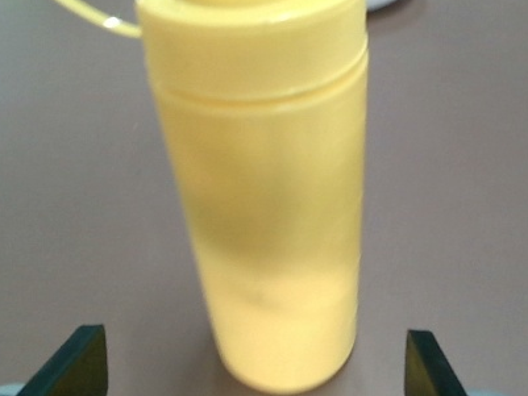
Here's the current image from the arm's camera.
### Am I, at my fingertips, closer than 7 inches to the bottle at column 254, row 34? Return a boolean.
true

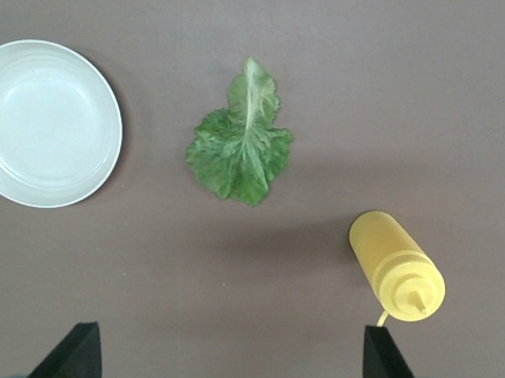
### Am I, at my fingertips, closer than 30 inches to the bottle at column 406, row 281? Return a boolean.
true

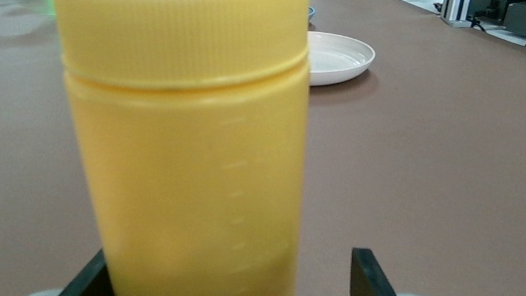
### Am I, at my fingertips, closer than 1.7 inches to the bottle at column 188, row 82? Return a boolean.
false

